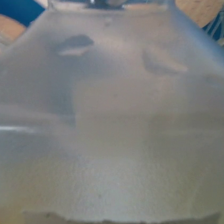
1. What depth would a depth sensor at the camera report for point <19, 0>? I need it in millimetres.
Roughly 493 millimetres.
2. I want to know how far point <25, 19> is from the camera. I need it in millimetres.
Roughly 536 millimetres.
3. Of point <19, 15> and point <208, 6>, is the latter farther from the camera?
No.
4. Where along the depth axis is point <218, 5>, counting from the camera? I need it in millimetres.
Roughly 324 millimetres.
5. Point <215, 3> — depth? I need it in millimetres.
Roughly 324 millimetres.
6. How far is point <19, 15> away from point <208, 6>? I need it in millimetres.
Roughly 451 millimetres.
